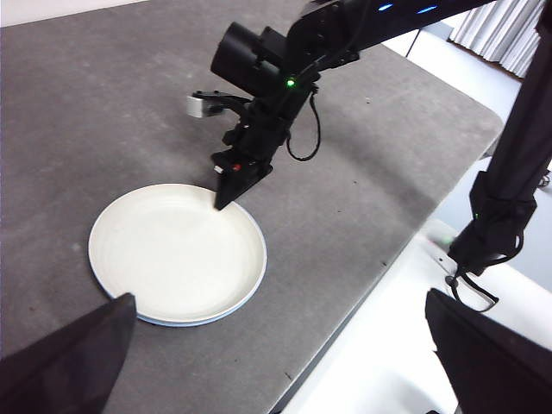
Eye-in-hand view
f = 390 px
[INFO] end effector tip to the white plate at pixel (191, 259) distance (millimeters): 391
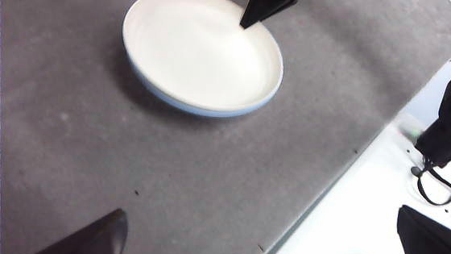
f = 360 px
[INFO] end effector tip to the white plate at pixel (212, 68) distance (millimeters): 440
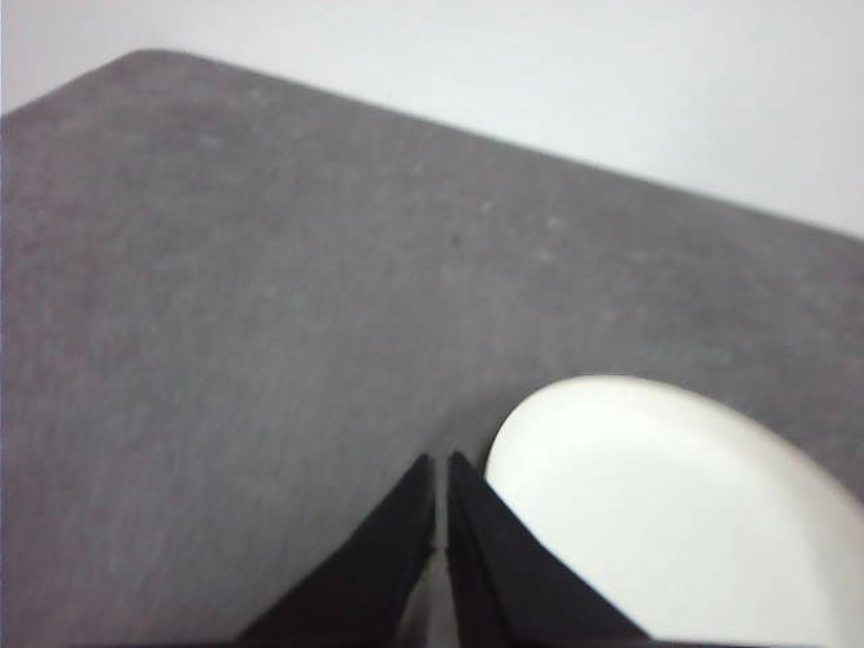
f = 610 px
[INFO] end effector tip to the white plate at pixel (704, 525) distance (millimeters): 231
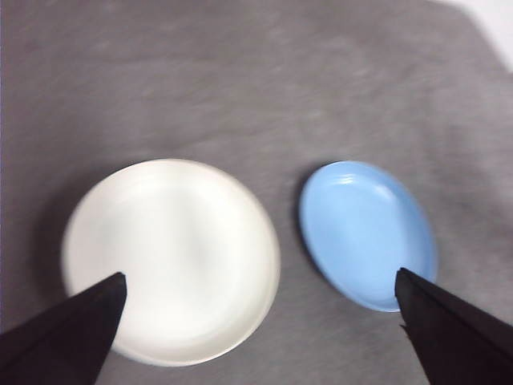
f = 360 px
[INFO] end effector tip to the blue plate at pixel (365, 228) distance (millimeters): 395
